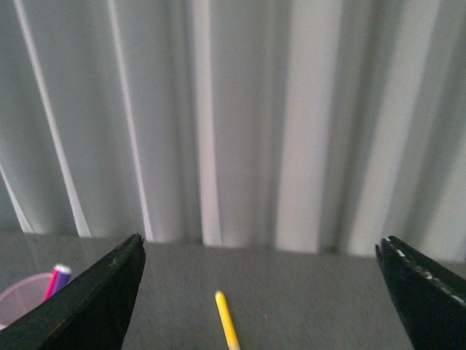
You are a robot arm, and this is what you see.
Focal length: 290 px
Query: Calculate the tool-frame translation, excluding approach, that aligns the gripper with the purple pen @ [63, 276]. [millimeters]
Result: Left by 237 millimeters, then down by 239 millimeters
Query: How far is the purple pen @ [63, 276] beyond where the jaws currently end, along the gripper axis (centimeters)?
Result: 19 centimeters
